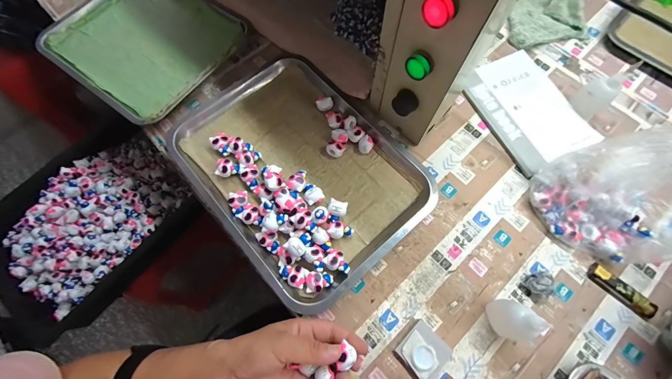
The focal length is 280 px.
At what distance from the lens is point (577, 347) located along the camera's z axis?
347 millimetres

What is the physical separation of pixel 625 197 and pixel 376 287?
336 millimetres

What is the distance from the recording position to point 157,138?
44.3 centimetres

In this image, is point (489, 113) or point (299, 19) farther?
point (299, 19)

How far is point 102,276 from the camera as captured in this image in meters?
0.55

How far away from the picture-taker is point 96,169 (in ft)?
2.03

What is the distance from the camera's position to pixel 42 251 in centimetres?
53.7

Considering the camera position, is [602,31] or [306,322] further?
[602,31]

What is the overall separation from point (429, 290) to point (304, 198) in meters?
0.21

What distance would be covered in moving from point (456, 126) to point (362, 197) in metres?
0.19

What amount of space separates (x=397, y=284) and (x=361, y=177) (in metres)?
0.15

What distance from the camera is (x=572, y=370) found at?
0.33m

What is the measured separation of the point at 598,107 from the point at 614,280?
0.25 meters

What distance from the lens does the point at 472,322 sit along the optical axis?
35.6 centimetres

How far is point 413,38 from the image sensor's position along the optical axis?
299mm

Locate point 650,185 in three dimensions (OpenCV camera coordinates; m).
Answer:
(0.382, -0.004, 0.343)

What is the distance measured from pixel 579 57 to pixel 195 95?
2.147 feet

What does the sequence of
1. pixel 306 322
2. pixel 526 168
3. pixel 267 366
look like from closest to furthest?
pixel 267 366, pixel 306 322, pixel 526 168

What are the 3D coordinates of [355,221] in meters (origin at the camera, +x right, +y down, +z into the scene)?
(0.028, 0.044, 0.393)

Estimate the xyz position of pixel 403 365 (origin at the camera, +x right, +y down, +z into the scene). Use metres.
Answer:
(0.081, 0.212, 0.340)

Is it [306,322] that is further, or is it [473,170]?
[473,170]

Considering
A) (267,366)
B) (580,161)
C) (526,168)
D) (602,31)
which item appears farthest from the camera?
(602,31)

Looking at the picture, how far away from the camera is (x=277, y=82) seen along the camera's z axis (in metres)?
0.46
